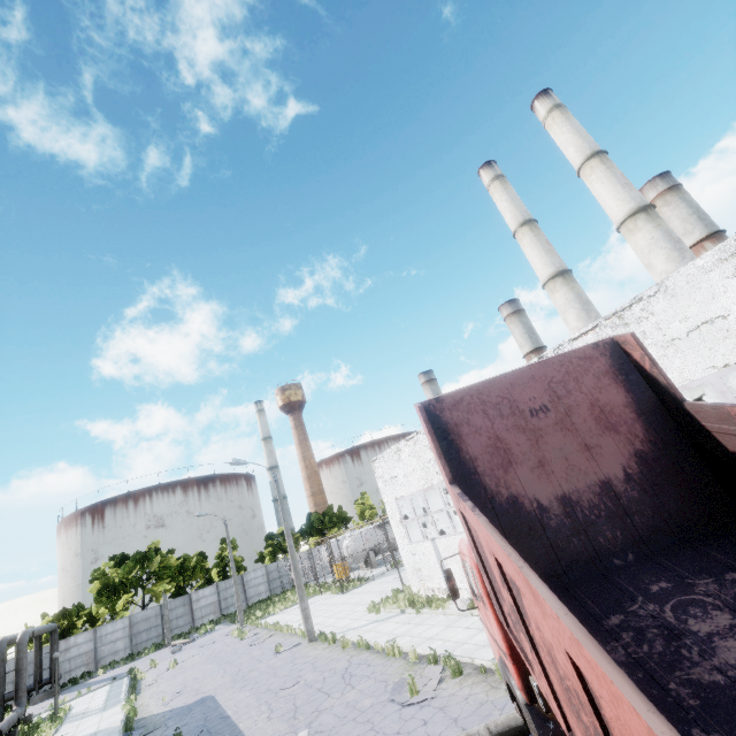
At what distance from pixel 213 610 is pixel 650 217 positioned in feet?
185

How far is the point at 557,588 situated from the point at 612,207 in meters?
32.7

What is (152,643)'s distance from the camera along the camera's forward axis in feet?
126

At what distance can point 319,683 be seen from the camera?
43.7ft

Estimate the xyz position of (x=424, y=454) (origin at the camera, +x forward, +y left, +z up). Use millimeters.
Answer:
(19141, -2961, -4516)

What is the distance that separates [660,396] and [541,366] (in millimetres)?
1472

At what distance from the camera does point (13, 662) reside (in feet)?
110

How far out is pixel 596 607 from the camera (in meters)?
3.66

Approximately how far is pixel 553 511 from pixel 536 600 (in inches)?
97.5

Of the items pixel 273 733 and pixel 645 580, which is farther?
pixel 273 733

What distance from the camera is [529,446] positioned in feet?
15.7

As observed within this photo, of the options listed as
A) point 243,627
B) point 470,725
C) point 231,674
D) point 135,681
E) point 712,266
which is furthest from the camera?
point 243,627

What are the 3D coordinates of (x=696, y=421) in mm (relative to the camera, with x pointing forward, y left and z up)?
(4387, -3914, -637)

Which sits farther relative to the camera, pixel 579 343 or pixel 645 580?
pixel 579 343

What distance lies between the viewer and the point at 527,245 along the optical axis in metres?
34.1

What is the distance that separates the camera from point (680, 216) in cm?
6181

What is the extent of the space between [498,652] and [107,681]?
37227 millimetres

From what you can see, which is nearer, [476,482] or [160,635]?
[476,482]

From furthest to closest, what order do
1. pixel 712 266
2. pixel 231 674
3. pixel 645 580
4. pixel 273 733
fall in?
1. pixel 231 674
2. pixel 273 733
3. pixel 712 266
4. pixel 645 580

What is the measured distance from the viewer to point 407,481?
20.5 metres

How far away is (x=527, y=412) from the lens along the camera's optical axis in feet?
16.4

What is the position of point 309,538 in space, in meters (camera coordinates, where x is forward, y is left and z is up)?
(54.78, 8.65, -25.42)

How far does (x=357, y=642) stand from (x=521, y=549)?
49.0ft
